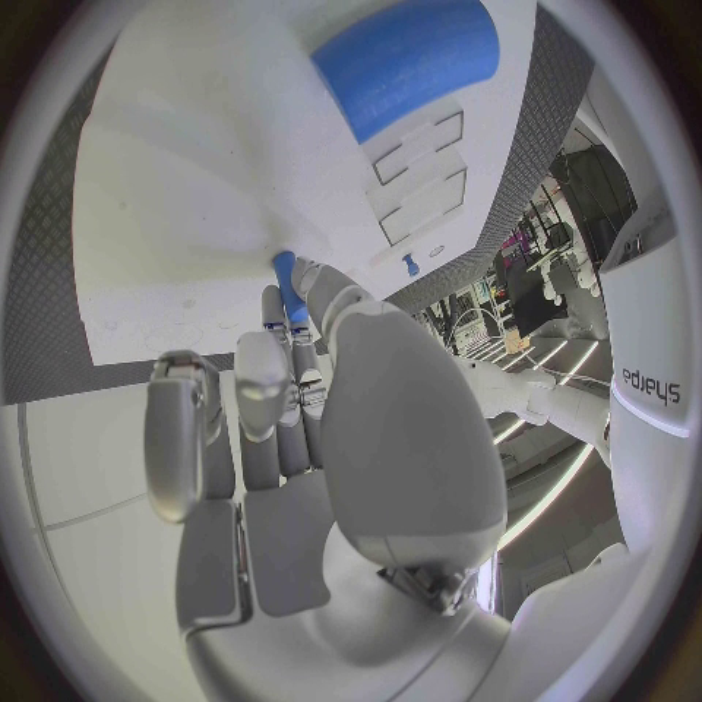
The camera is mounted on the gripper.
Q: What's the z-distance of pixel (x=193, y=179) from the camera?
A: About 6.1 centimetres from the camera.
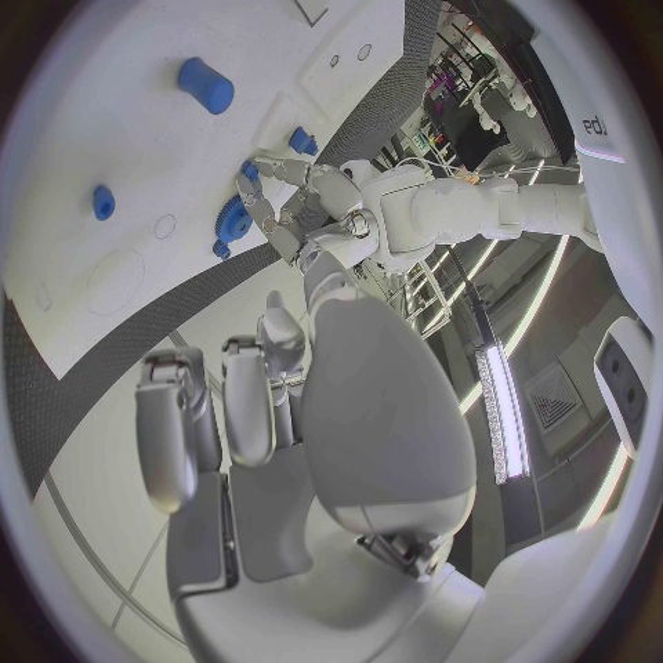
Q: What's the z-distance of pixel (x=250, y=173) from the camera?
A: About 16.4 centimetres from the camera.
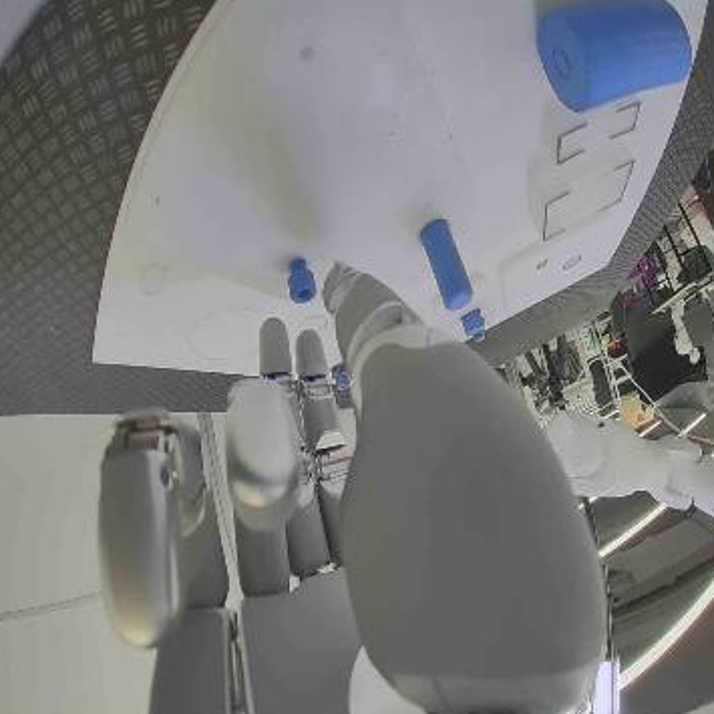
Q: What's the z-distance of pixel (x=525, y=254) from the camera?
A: About 20.1 centimetres from the camera.
